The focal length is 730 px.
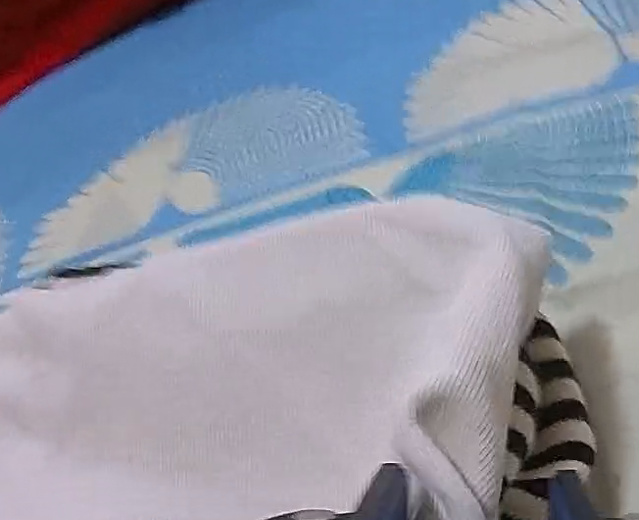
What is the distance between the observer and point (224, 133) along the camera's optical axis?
551 millimetres

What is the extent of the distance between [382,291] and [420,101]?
0.959 feet

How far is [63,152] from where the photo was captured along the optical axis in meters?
0.68

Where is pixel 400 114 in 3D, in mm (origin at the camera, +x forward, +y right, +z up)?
(463, 50, 93)

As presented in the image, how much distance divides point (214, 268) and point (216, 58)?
0.48 meters

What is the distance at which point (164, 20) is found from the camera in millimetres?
836

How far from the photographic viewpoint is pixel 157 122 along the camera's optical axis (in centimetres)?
62.5

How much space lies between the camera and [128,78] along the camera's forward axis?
74.0 cm

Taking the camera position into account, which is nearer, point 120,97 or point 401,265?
point 401,265

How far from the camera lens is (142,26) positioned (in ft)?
2.80

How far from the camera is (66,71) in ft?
2.88

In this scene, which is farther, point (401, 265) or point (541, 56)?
point (541, 56)

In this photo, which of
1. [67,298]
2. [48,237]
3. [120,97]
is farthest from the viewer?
[120,97]

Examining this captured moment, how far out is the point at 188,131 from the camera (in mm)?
584

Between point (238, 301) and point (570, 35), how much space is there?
335mm

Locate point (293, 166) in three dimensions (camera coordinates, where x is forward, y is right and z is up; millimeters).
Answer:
(477, -18, 61)

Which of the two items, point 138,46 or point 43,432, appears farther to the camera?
point 138,46

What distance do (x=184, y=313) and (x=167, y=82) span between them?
20.05 inches

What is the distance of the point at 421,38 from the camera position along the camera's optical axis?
1.724ft

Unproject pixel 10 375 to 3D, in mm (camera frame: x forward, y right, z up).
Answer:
(241, -111, -38)

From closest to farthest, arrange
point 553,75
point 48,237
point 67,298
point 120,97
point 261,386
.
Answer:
point 261,386
point 67,298
point 553,75
point 48,237
point 120,97

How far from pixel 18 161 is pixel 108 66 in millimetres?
156

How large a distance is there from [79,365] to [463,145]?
10.33 inches
